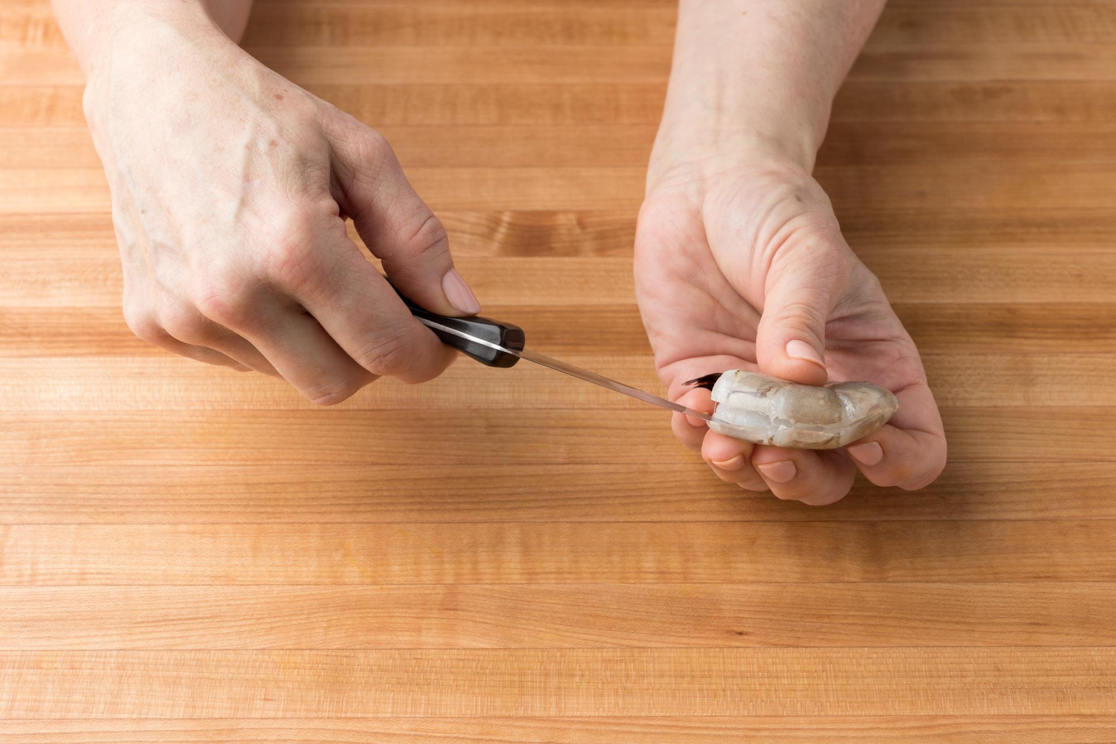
The estimated width of the shrimp shell is two centimetres.
In the real world, the longest dimension of the shrimp shell is about seven centimetres.
The camera is separated from the black knife handle by forty-six centimetres.
